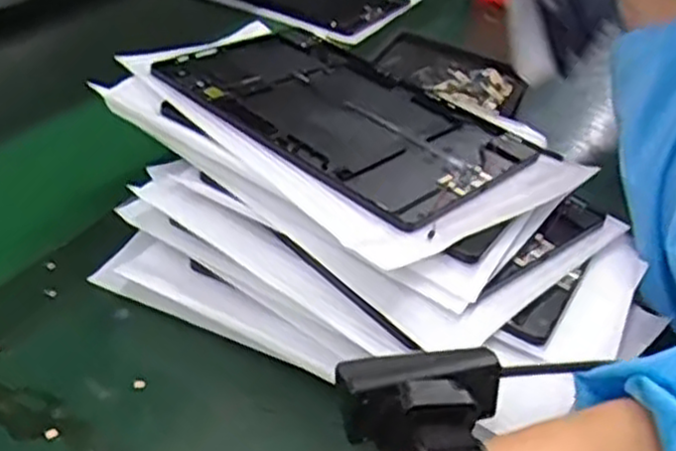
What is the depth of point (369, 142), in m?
0.532
